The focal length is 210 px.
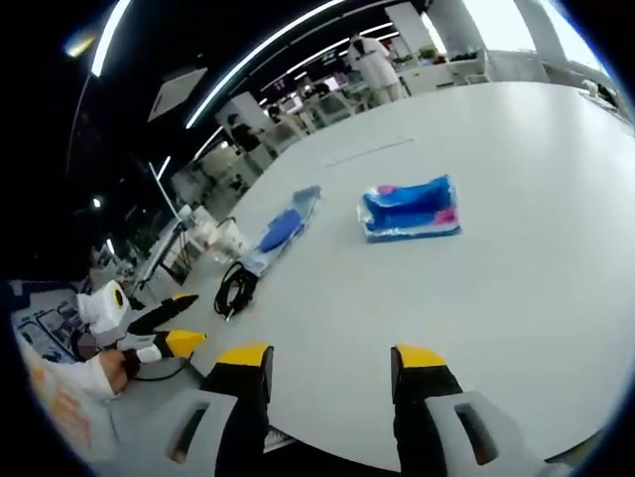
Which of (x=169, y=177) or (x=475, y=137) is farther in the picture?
(x=169, y=177)

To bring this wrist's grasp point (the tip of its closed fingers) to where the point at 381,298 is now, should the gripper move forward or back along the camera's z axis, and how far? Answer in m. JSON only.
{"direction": "forward", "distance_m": 0.086}

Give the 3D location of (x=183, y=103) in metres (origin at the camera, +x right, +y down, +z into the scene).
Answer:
(-2.746, -2.718, 2.541)

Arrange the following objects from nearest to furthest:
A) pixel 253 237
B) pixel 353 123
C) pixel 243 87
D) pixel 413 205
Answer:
pixel 413 205 < pixel 253 237 < pixel 353 123 < pixel 243 87

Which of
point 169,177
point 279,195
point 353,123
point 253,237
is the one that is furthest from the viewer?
point 169,177

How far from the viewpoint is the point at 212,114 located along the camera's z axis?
3.660m

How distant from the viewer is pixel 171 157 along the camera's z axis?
3757 millimetres

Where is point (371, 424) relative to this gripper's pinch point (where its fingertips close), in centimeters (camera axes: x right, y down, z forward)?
(2.5, 9.4, 0.0)

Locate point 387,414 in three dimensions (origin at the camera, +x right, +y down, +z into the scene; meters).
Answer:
(0.049, 0.139, 0.129)

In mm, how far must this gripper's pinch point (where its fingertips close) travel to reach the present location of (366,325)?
83

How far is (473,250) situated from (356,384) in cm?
18.0

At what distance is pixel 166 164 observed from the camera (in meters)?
3.754

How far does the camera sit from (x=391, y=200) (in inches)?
11.14

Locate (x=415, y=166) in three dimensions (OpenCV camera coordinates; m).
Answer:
(0.162, -0.151, 0.348)

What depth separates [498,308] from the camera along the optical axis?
13.6cm

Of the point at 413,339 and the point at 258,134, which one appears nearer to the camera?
the point at 413,339

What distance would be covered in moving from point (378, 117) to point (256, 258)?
715mm

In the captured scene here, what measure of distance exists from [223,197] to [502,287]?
16.911 feet

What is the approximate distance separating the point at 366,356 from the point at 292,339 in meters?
0.099

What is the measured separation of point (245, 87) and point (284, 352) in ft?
17.975

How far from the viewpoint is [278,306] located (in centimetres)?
28.7

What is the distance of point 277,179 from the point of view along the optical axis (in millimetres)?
756

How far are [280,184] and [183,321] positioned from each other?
531 millimetres

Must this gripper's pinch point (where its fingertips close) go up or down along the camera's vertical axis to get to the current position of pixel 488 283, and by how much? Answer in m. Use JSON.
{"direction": "up", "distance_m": 0.021}

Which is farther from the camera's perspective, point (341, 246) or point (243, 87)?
point (243, 87)

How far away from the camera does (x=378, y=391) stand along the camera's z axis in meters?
0.149

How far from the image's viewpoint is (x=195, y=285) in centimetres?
51.8
